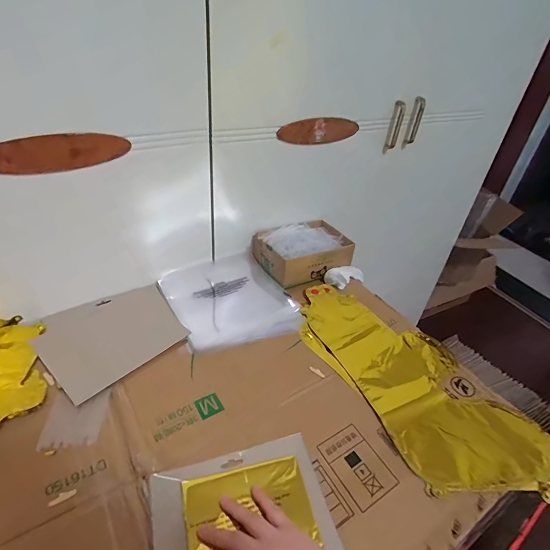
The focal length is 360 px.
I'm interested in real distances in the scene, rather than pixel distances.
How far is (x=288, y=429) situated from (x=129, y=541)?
0.730 feet

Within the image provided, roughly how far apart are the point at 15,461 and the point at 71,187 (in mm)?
417

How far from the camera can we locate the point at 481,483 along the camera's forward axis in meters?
0.471

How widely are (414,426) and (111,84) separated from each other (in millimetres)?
748

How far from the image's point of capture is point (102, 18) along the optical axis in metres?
0.572

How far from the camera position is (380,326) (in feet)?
2.188

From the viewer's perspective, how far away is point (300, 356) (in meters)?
0.606

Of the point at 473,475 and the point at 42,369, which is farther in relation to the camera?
the point at 42,369

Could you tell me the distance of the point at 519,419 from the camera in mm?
553

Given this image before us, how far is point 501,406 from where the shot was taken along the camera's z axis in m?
0.571

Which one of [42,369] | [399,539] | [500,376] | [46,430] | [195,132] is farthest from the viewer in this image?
[500,376]

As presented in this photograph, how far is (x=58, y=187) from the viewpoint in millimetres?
603

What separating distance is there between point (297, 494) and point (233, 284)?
0.413m

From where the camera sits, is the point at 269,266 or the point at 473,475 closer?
the point at 473,475

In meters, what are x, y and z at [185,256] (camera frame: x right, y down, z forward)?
(-0.184, -0.039, 0.736)

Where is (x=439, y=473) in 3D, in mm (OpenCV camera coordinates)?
(218, 264, 473)

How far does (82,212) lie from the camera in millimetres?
632

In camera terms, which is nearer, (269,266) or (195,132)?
(195,132)

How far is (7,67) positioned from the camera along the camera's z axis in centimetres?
58.8

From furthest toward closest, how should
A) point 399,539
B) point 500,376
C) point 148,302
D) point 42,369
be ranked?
point 500,376
point 148,302
point 42,369
point 399,539

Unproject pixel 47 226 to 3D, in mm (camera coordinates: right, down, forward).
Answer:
(-388, -82, 609)

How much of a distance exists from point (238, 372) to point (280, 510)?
20.8cm

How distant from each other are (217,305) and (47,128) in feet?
1.545
